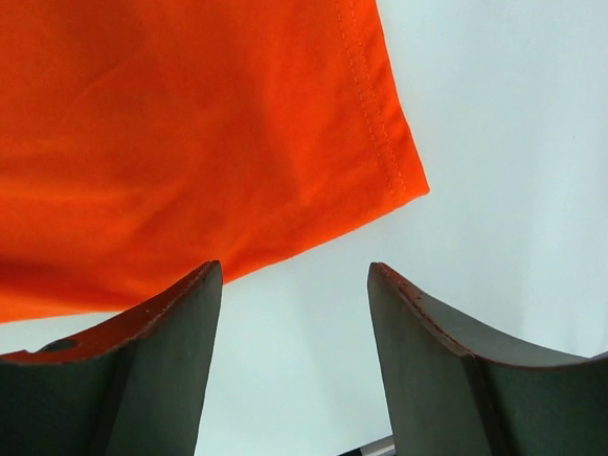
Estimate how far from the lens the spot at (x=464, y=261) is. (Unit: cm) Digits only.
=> 24.5
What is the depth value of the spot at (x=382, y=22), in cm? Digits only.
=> 17.9
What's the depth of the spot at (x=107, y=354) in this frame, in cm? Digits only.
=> 6.6
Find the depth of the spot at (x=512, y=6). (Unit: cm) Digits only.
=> 19.0
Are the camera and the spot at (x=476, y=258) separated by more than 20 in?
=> Nope.
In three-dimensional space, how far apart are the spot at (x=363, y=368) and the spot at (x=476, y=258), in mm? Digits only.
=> 98
